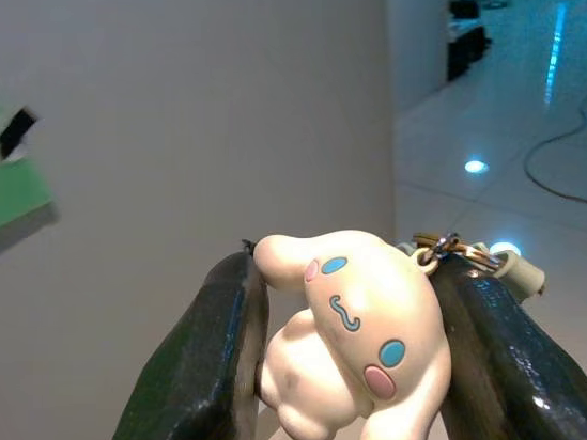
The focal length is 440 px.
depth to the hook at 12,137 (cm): 41.8
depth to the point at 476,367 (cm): 6.9
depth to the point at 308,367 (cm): 7.9
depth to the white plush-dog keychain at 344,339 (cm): 7.3
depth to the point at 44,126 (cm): 43.6
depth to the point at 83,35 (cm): 44.1
